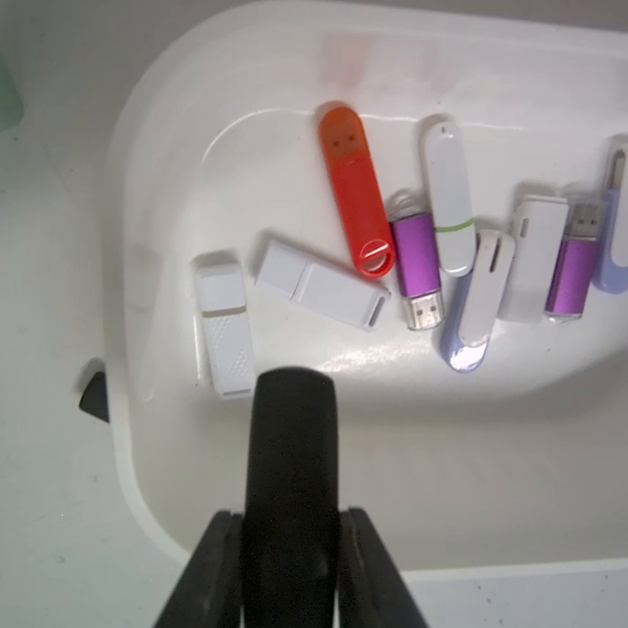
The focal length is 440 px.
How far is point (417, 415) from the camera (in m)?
0.210
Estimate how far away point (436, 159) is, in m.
0.174
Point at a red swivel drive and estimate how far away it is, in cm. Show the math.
Location: (354, 182)
Opposite edges: (334, 109), (379, 277)
Size in the image = sqrt((379 - 334)^2 + (277 - 109)^2) = 174 px
Physical size ≈ 6.5 cm
Depth = focal length * physical size / size in the image = 440 * 6.5 / 174 = 16.4 cm
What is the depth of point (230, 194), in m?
0.173
